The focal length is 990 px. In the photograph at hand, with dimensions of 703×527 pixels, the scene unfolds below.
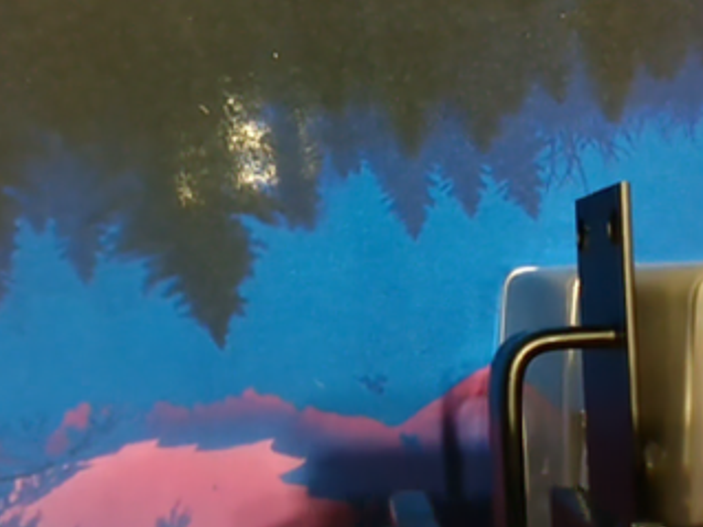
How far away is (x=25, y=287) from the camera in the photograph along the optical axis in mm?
389

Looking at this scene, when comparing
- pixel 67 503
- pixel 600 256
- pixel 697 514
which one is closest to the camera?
pixel 697 514

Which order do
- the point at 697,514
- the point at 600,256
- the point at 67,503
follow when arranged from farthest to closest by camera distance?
the point at 67,503, the point at 600,256, the point at 697,514

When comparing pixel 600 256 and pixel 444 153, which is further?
pixel 444 153

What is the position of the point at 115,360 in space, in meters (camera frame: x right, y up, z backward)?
(-0.093, -0.038, -0.391)

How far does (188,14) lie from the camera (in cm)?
39.4

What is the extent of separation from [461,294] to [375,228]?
1.72 inches

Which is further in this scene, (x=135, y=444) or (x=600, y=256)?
(x=135, y=444)

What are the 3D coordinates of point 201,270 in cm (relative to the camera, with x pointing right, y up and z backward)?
(-6.0, -0.3, -39.4)

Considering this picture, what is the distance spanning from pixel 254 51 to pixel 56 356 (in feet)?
0.470

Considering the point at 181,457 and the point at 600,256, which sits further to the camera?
the point at 181,457

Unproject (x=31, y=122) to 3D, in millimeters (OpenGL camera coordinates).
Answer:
(-125, 55, -390)

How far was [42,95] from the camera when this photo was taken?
0.390 m

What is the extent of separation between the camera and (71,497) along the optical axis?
389 millimetres

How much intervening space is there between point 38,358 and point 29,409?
0.79 inches

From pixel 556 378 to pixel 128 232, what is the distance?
0.591 ft

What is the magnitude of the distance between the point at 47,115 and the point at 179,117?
0.052 m

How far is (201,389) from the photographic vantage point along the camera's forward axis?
0.393 m

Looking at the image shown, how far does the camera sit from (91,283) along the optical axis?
0.391m

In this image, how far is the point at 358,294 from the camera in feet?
1.304

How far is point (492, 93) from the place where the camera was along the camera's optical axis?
15.81 inches

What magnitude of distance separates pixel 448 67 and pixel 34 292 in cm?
18.7

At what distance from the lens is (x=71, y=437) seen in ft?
1.277
